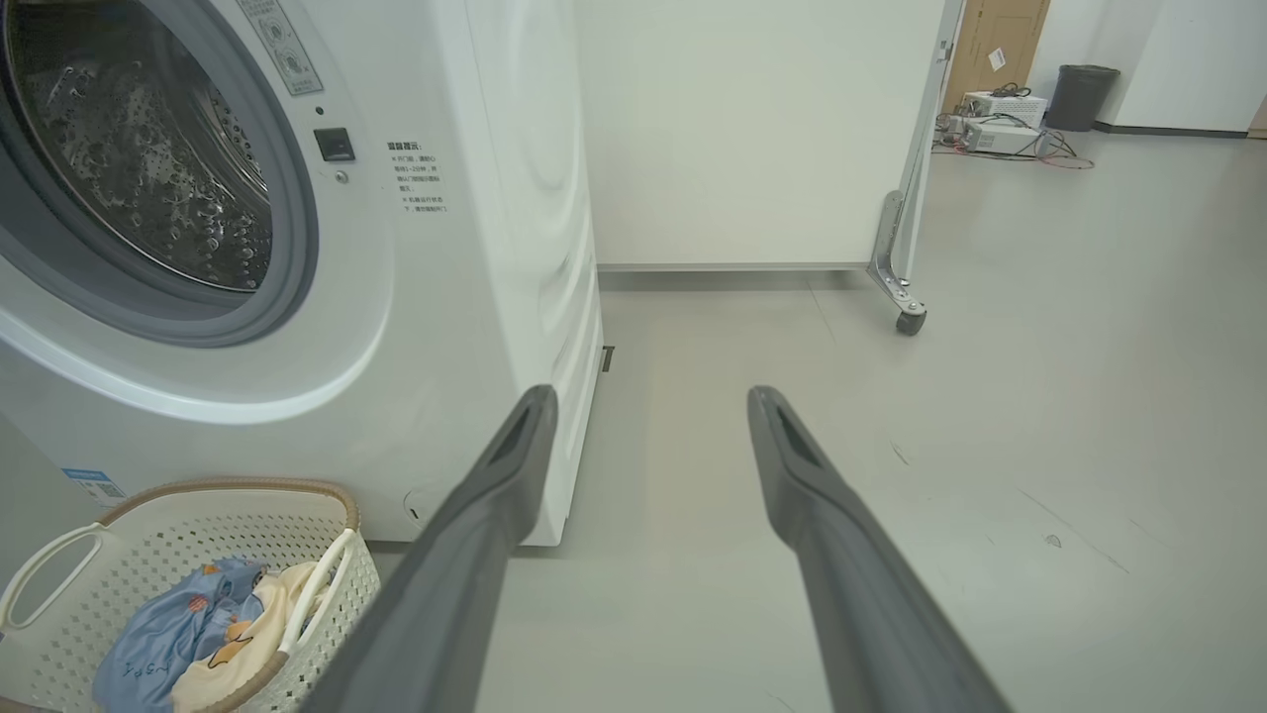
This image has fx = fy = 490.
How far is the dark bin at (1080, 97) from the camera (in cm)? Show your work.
Physical size ≈ 21.9 cm
Endpoints: (1055, 90), (1102, 104)
Size in pixels = √((1102 - 1055)² + (104 - 90)²) = 49 px
Depth = focal length × physical size / size in pixels = 490 × 21.9 / 49 = 219.0 cm
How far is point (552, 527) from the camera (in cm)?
54.0
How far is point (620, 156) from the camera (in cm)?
90.7
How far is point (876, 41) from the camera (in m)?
0.78
